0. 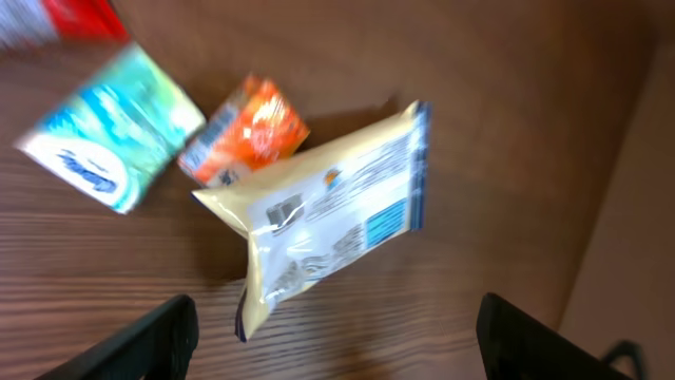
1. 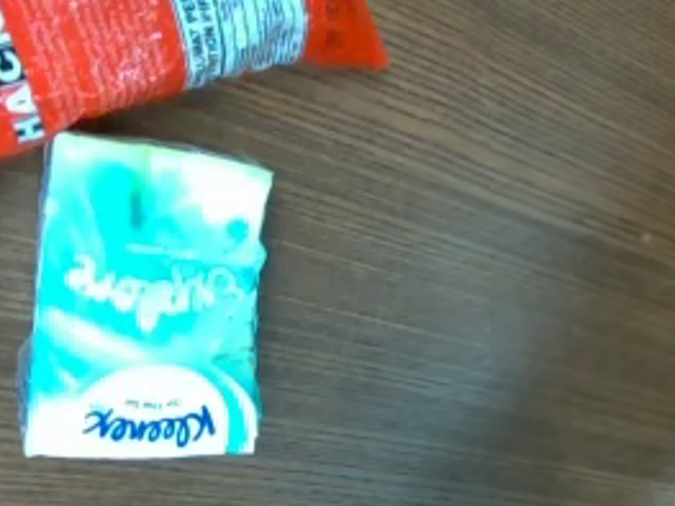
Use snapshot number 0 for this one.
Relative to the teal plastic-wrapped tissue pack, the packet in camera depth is farther.
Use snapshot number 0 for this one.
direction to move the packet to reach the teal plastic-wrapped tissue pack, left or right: left
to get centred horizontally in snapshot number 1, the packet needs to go right.
